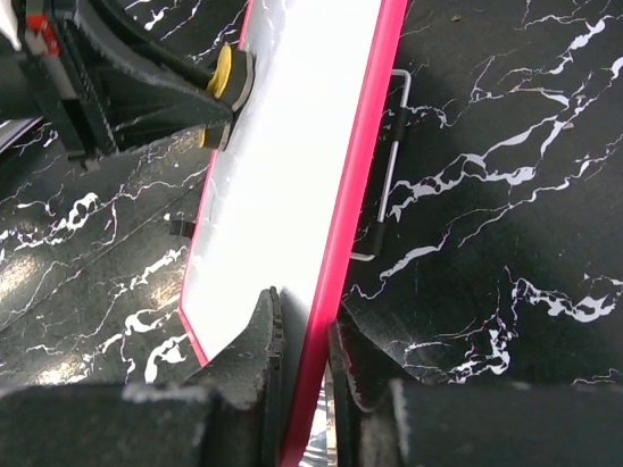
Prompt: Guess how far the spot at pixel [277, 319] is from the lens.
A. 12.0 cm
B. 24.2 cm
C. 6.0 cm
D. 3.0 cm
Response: A

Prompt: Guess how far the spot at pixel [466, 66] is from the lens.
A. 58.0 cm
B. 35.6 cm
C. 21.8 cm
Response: B

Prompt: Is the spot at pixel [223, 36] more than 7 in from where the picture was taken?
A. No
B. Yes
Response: B

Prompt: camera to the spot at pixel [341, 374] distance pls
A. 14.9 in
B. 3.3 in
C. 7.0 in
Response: B

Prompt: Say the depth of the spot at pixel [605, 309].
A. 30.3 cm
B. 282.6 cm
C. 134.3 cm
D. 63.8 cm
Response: A

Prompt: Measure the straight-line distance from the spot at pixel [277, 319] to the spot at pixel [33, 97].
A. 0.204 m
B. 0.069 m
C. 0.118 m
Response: A

